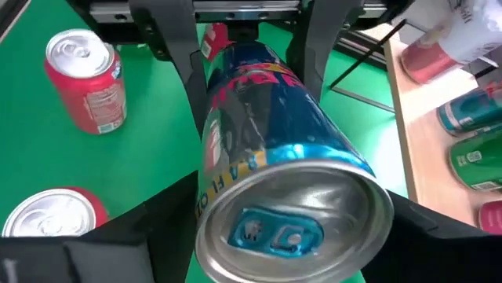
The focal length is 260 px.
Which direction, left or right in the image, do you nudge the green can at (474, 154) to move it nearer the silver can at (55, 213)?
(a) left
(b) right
(a) left
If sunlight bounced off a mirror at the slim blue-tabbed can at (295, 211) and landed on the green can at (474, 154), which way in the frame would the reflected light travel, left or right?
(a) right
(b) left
(a) right
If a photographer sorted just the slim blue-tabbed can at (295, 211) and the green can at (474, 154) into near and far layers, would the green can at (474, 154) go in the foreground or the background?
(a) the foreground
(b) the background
(b) the background
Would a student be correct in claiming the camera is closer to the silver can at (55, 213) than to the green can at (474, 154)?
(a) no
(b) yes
(b) yes
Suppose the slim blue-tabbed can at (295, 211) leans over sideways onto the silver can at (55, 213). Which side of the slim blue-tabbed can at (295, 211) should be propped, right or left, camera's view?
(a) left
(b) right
(a) left
